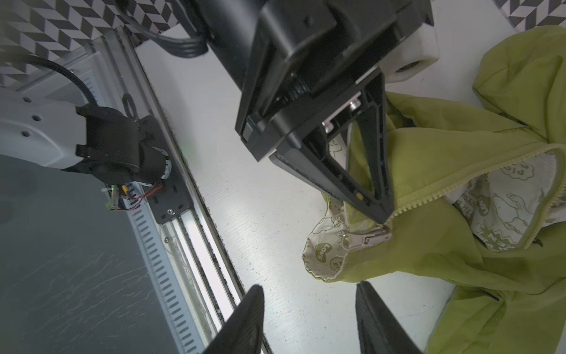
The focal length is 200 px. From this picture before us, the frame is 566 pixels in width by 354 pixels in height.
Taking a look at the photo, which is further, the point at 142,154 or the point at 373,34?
the point at 142,154

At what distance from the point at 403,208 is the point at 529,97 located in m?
0.379

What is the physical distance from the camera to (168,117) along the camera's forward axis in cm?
45.5

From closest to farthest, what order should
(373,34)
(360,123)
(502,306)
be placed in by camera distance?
1. (373,34)
2. (360,123)
3. (502,306)

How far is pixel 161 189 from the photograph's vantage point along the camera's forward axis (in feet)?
1.218

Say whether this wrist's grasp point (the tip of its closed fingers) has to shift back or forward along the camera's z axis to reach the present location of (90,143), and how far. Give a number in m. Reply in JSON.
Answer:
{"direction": "forward", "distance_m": 0.138}

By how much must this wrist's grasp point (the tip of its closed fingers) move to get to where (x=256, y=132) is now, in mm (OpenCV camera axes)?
(-19, -74, 6)

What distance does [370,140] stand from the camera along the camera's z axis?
127 mm

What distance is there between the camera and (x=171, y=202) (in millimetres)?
372

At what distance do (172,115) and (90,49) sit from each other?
8.84 inches

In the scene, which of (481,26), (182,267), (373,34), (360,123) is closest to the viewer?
(373,34)

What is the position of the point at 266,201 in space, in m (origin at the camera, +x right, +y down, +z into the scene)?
(-0.059, 0.037, 0.394)

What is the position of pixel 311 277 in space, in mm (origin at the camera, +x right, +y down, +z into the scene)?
(28, 163, 358)

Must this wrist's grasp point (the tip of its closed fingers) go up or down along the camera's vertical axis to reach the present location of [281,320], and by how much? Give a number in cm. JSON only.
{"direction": "down", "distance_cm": 17.9}

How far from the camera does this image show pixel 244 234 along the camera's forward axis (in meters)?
0.383

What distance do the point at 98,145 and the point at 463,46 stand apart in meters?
0.683

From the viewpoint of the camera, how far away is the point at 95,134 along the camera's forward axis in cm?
23.7

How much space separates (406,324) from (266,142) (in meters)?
0.393

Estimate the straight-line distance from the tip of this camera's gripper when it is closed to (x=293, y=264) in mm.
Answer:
287

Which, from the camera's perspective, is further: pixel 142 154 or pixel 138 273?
pixel 138 273

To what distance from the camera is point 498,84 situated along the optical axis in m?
0.357

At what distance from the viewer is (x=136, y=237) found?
39.2 cm

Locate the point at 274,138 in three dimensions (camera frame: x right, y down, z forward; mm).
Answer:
(-10, -19, 94)

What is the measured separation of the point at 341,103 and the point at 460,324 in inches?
15.85

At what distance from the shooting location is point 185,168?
0.406 m

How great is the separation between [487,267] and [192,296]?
49.2 centimetres
